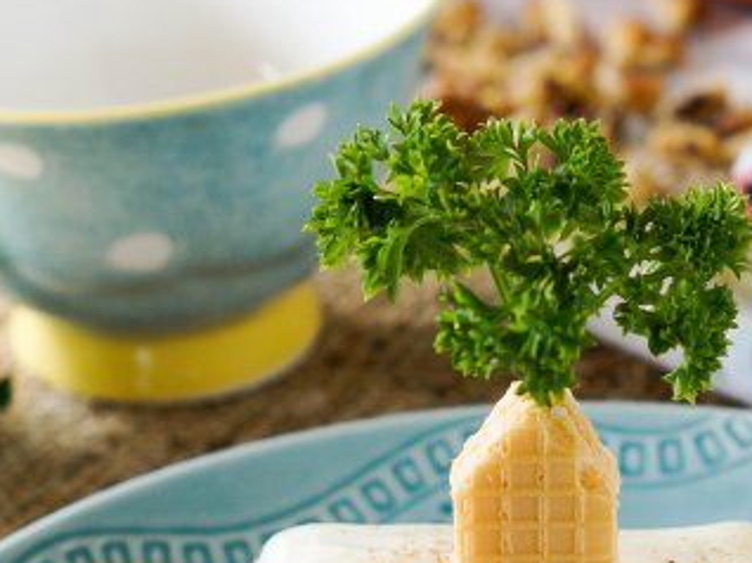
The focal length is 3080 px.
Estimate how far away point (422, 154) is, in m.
0.373
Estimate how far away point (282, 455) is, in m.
0.480
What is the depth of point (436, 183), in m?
0.375
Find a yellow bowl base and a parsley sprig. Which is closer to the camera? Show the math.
Yellow bowl base: pixel (169, 353), depth ≈ 55.4 cm
Parsley sprig: pixel (535, 244), depth ≈ 37.5 cm
Compare the depths: 37.5 < 55.4
Closer: parsley sprig
